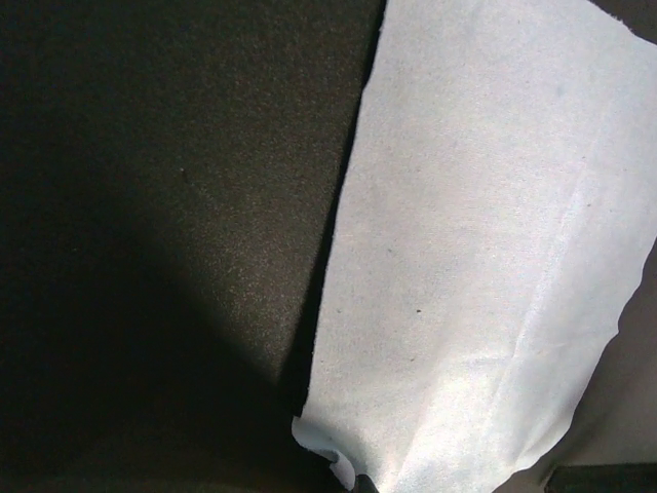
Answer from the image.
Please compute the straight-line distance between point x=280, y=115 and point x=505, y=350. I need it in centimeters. 9.3 cm
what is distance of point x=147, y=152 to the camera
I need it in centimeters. 6.0 cm
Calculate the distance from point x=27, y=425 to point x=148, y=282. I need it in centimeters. 2.7 cm
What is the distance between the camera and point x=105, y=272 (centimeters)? 6.3 cm
